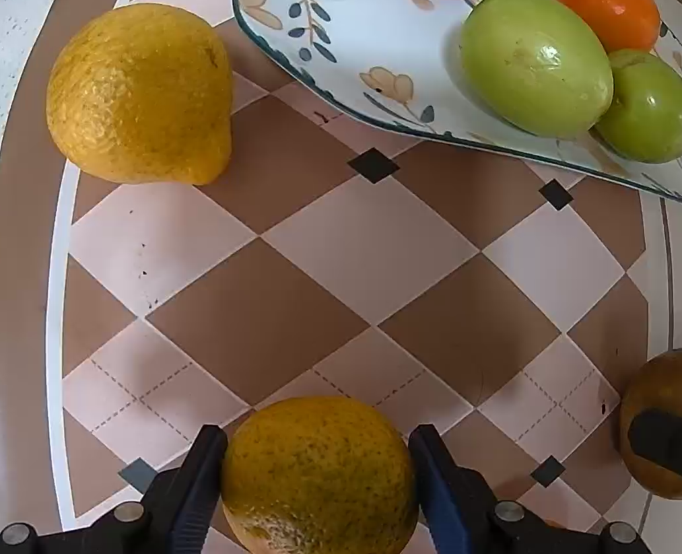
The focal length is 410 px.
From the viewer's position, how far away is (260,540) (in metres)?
0.082

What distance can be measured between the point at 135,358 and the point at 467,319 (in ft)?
0.410

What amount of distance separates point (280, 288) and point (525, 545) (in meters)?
0.111

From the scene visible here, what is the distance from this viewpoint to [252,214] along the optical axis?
0.143 m

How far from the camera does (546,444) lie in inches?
5.78

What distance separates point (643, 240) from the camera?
166 millimetres

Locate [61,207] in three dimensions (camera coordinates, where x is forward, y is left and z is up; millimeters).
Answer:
(134, 112, 32)

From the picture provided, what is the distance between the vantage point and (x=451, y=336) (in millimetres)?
147

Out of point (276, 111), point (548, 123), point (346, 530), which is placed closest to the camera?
point (346, 530)

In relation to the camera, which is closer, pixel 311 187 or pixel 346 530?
pixel 346 530

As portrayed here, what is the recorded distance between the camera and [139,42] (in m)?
0.087

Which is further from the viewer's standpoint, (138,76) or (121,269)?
(121,269)

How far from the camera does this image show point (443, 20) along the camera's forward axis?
0.158 metres

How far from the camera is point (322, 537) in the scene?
3.10 inches

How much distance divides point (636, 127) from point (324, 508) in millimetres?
176

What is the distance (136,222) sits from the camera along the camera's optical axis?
0.138 m

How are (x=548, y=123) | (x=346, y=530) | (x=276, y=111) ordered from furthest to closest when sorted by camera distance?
1. (x=276, y=111)
2. (x=548, y=123)
3. (x=346, y=530)

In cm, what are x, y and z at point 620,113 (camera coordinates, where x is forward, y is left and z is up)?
(12.7, -11.4, 7.1)

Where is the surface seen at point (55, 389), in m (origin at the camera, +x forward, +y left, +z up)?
(0.125, 0.112, -0.041)

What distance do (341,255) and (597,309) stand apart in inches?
4.66

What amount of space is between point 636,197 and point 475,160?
0.330 feet

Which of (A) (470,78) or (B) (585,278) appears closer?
(A) (470,78)

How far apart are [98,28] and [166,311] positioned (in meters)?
0.099
